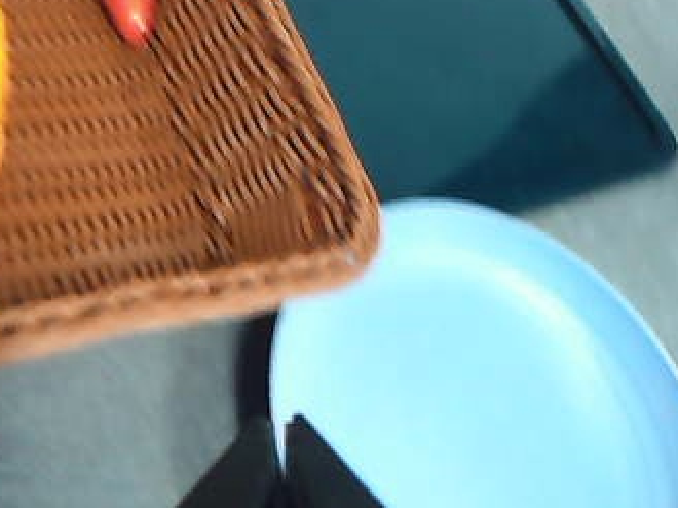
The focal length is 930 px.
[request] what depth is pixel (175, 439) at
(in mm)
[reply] 329mm from the camera.
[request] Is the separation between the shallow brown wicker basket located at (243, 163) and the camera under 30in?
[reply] yes
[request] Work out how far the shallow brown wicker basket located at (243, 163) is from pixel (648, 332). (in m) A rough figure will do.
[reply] Around 0.20m, point to point.
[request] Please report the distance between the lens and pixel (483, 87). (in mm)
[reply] About 503mm from the camera.
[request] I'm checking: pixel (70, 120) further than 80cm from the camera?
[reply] no
